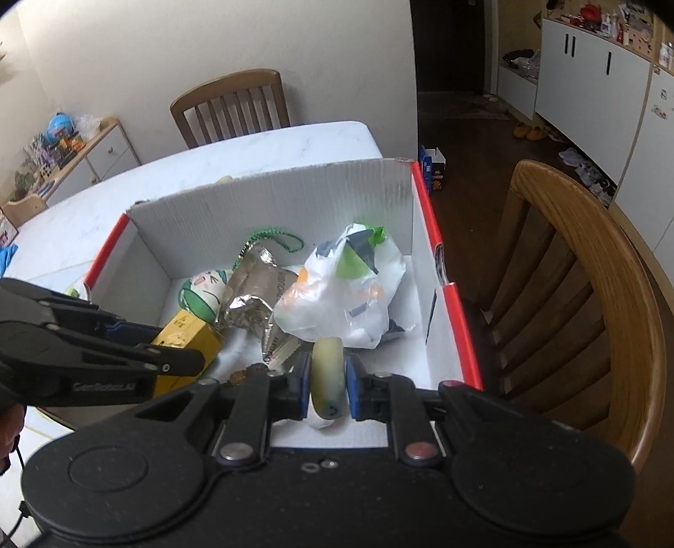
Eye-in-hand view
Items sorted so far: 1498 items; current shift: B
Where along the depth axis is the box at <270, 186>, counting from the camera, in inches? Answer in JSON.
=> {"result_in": 9.8}
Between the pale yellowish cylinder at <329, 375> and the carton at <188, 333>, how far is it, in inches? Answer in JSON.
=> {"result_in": 4.6}
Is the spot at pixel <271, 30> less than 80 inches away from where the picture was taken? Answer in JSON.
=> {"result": true}
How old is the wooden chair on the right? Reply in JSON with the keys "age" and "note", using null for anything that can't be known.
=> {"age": null, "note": "The chair's age can't be told from the photo."}
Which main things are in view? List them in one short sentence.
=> In view are a black gripper, an open box with red edges, a white plastic bag, a crumpled silvery packet, a small yellow box, a table, wooden chairs and white cabinets.
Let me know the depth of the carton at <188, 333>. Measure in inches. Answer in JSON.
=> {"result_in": 7.8}
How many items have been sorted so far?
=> So far, 1498 items have been sorted.
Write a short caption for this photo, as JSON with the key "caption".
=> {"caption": "A black gripper holds a pale item over an open white box on a dining table"}
